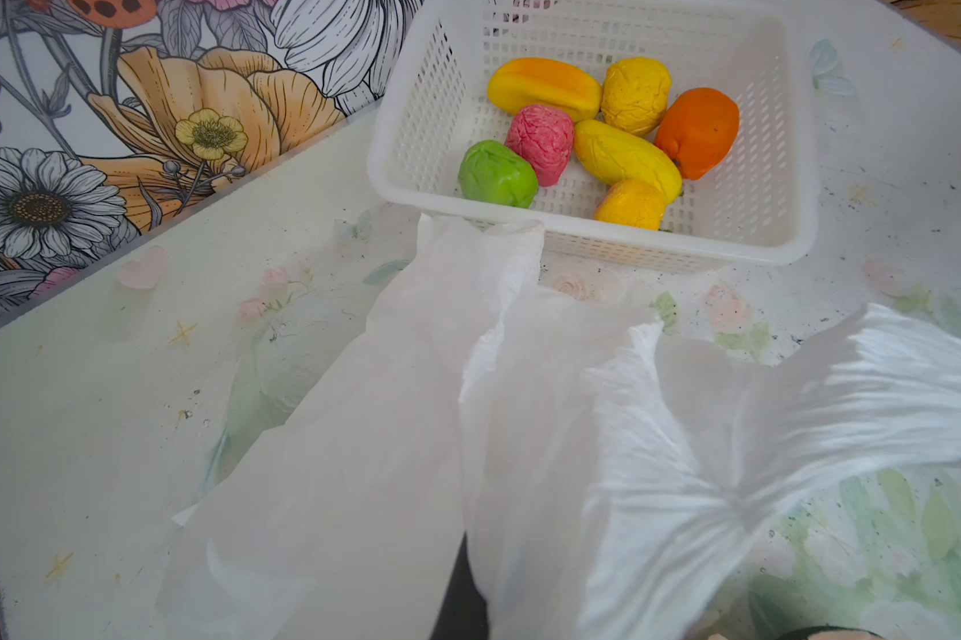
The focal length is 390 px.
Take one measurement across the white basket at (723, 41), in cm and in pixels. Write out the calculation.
Real span ≈ 35.8 cm
Opposite edges: (388, 87), (815, 151)
Span in the image = sqrt((815 - 388)^2 + (151 - 87)^2) = 432 px
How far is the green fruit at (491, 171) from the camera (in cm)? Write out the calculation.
Real span ≈ 7.3 cm
Opposite edges: (460, 166), (537, 179)
Span in the image = sqrt((537 - 460)^2 + (179 - 166)^2) = 78 px
Depth = focal length * real span / span in the image = 390 * 7.3 / 78 = 36.5 cm
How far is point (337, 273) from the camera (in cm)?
40.8
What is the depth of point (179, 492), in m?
0.344
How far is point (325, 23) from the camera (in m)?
0.411
